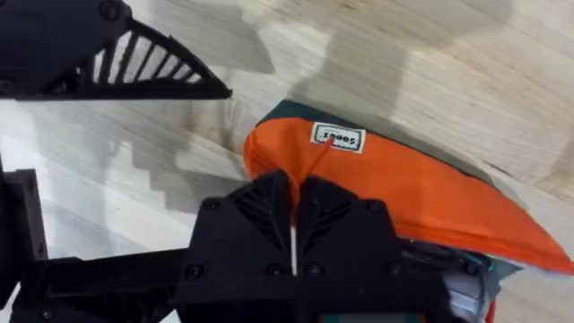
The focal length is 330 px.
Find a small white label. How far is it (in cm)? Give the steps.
Location: (338, 139)
Endpoints: (311, 132), (363, 142)
Size in the image = √((363 - 311)² + (142 - 132)²) = 53 px
Real size ≈ 3.5 cm
Distance = focal length · real size / size in the image = 330 · 3.5 / 53 = 21.8 cm
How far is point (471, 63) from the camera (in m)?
0.24
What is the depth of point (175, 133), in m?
0.29
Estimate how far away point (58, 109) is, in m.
0.30
